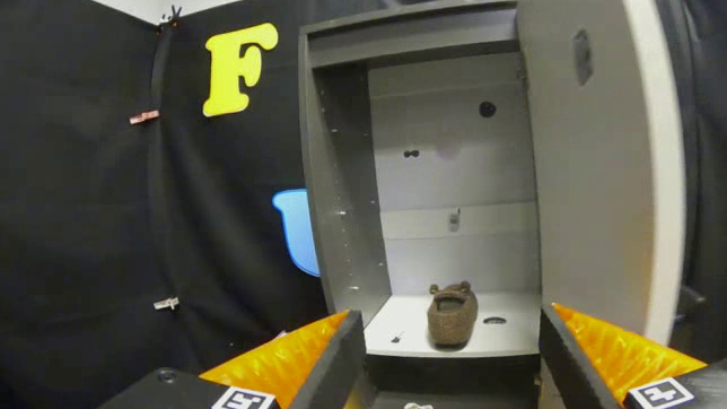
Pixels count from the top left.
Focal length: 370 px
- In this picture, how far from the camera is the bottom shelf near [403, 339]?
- 60.5 cm
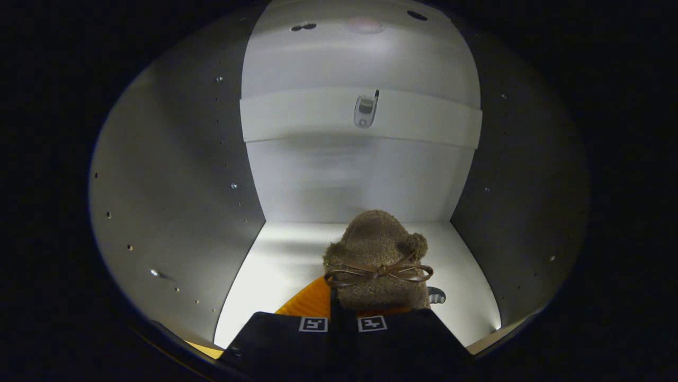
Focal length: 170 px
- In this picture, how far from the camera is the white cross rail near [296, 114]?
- 19.6 cm
